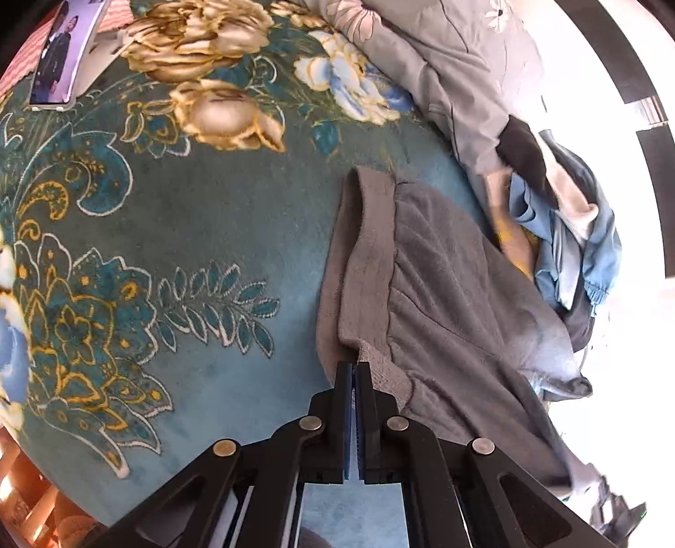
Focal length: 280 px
Please report the distance between the lens and the spot at (316, 357). Round it.
~8 inches

Is the gap between the camera and the spot at (147, 116) smaller than 3 inches? Return a boolean.
False

Quick sanity check: the spot at (284, 216) more than 20 inches out from the camera? Return a boolean.
False

For this image, determine the depth of the spot at (412, 167). Round it.
~13 inches

The spot at (506, 413) from the spot at (264, 346), distance? Round it.
~10 inches

How distant is the spot at (316, 357) from the spot at (284, 216)? Round it.
~5 inches

dist the spot at (412, 167) to the spot at (147, 116)? Round it.
~12 inches

